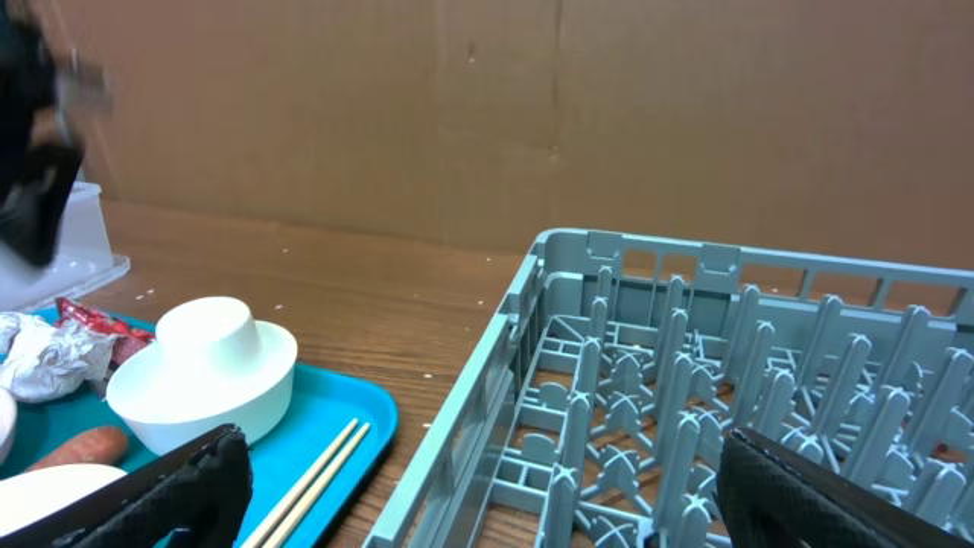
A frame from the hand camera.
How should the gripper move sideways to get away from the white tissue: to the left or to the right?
Right
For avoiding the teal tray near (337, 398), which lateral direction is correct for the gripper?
Right
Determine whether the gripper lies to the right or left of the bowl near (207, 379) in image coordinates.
Right
